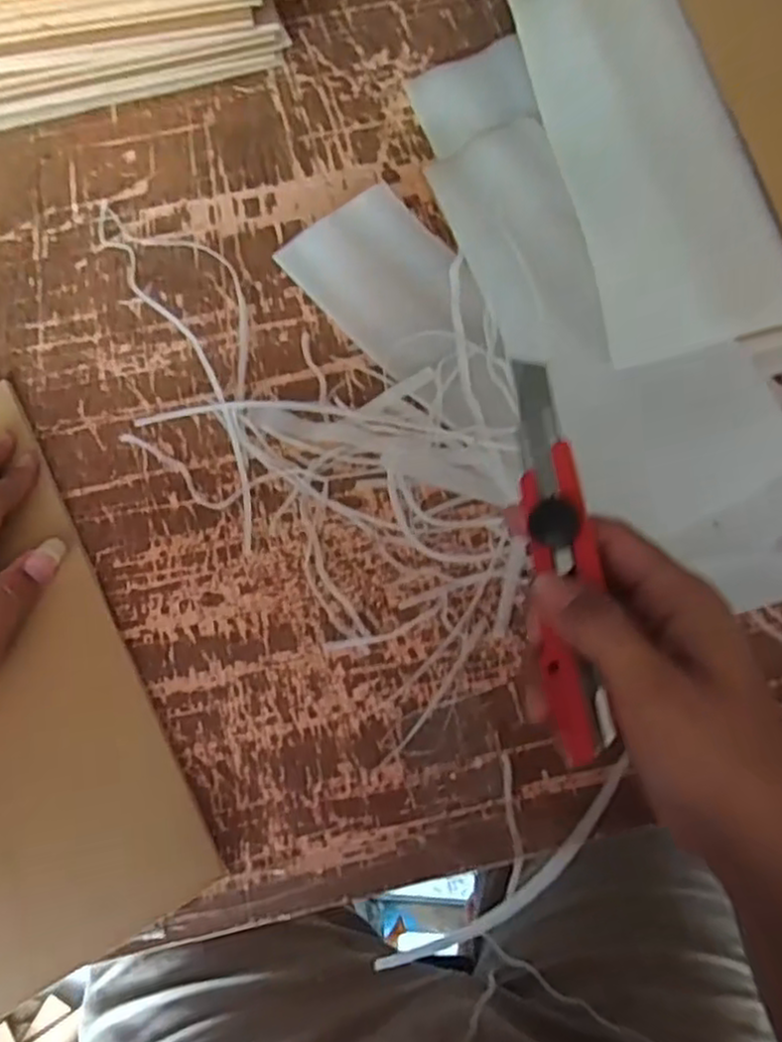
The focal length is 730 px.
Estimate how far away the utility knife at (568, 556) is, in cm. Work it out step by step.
Edge pixels: (540, 365), (591, 765)
Real span across the line of sight ≈ 17.3 cm
Span in pixels = sqrt((591 - 540)^2 + (765 - 365)^2) = 403 px
Distance = focal length * real span / span in pixels = 730 * 17.3 / 403 = 31.3 cm
